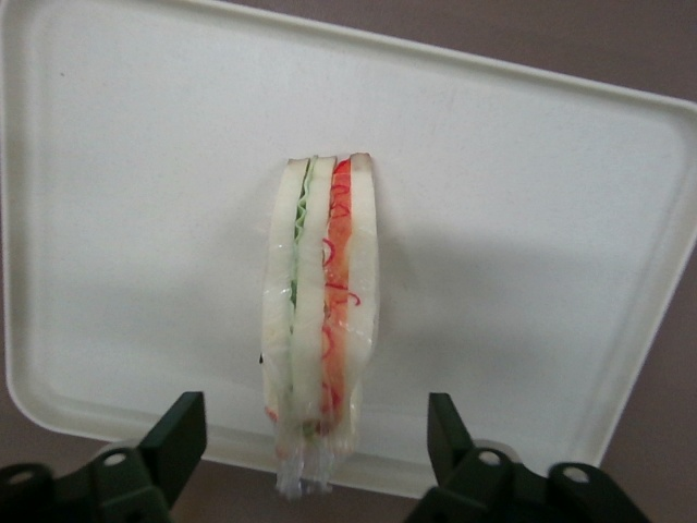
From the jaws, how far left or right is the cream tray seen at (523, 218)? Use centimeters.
right 11.0 cm
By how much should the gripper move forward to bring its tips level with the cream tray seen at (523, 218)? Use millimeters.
~86 mm
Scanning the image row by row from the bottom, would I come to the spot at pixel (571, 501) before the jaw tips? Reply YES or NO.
YES
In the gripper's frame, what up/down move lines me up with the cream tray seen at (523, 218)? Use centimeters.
up 6.7 cm
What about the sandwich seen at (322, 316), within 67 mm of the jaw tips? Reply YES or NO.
YES
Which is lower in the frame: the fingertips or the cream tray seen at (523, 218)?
the fingertips
